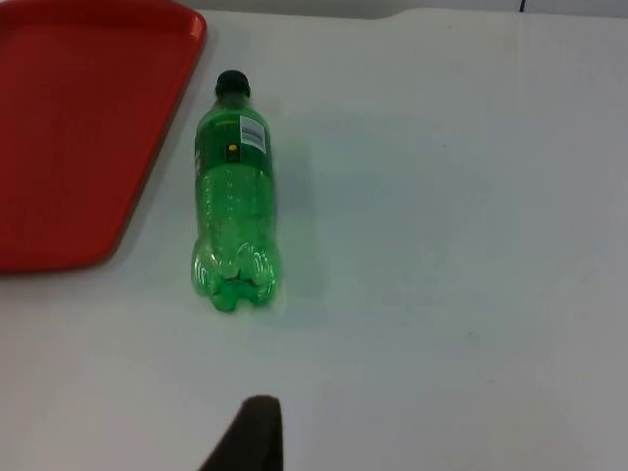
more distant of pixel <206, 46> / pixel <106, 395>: pixel <206, 46>
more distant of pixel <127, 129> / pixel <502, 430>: pixel <127, 129>
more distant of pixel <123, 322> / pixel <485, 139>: pixel <485, 139>
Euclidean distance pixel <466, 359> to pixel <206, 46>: 441 millimetres
